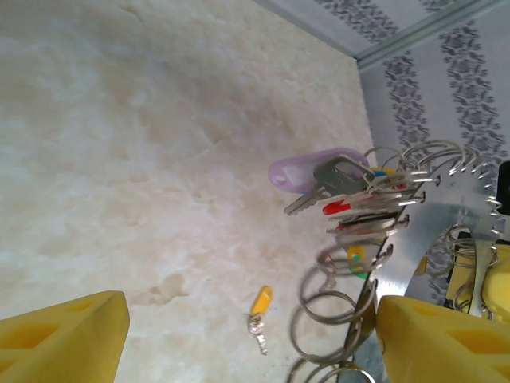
Operator: How far should the end effector advance along its axis to be level with the yellow tag @ column 260, row 305? Use a full sentence.
Robot: Looking down the gripper's axis, the fingertips are behind the yellow tag @ column 260, row 305 by 23.2 centimetres.
Operator: So is the yellow tag @ column 260, row 305 left of the fingers, or right of them? Use a full sentence.
Robot: Aligning the TCP with the yellow tag @ column 260, row 305 requires a shift to the right.
